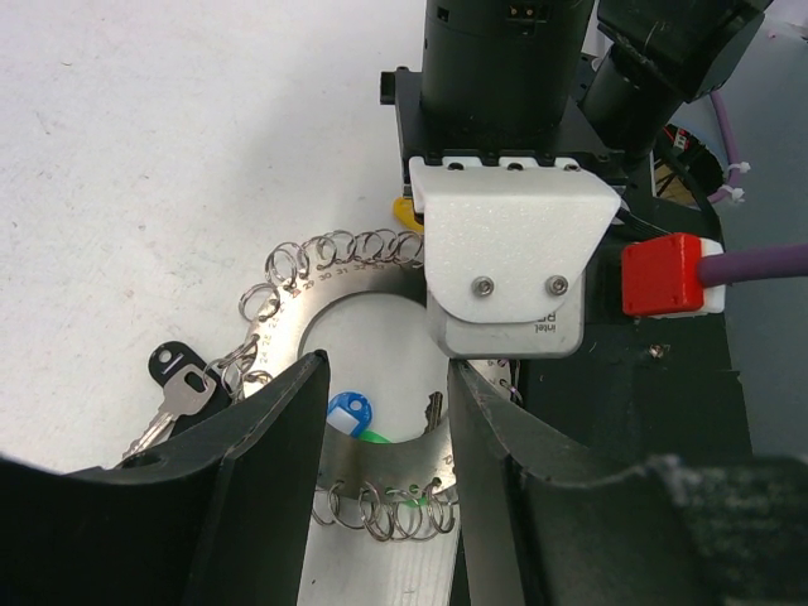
**Question:** If the image were flipped vertically, which would be further left, the blue key at pixel [349, 412] or the black-headed key at pixel [171, 366]?
**Answer:** the black-headed key

**Question:** From the camera's perspective, should a hand pushing the black-headed key at pixel [171, 366] sideways toward the gripper start on its left or right side?
**Answer:** left

